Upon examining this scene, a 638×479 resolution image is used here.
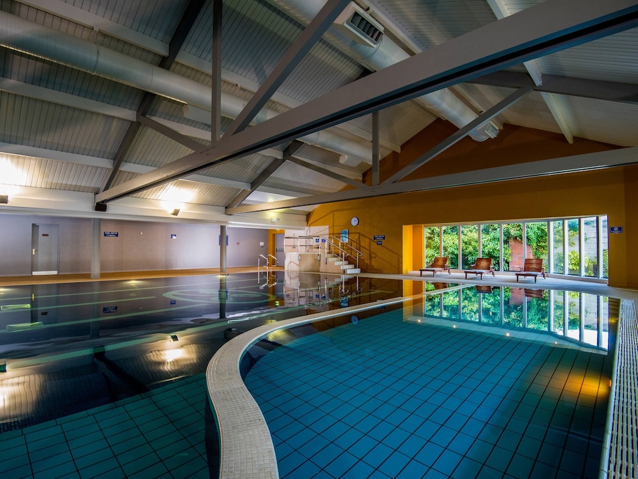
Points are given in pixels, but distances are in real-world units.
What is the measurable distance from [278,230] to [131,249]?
8281mm

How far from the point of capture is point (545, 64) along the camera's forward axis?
5.81 metres

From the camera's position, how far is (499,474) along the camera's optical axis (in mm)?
1908

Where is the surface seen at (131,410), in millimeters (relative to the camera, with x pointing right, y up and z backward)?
(-1532, -1397, -2576)

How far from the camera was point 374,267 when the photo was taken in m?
14.6

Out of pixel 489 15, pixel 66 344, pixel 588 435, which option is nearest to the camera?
pixel 588 435

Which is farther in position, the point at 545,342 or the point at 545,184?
the point at 545,184

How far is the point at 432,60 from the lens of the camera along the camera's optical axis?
8.82 feet

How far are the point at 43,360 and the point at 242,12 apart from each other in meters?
6.65

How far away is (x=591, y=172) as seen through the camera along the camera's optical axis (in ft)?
31.0

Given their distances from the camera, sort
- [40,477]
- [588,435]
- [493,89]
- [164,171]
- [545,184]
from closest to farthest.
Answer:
[40,477], [588,435], [164,171], [493,89], [545,184]

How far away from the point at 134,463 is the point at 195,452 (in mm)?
355

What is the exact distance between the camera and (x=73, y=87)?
668 cm

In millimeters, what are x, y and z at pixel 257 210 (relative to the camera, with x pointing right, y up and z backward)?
(-2483, 1171, -12742)

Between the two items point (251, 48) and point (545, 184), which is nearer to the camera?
point (251, 48)

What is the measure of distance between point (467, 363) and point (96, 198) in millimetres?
11586

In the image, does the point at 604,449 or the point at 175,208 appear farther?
the point at 175,208

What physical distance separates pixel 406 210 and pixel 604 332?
9.06 meters

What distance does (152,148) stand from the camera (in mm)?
9211

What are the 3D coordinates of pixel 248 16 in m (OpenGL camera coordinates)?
(-1.42, 4.50, -6.38)

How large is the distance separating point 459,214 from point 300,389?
430 inches

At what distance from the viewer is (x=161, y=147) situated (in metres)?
9.30

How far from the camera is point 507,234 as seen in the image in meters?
14.5
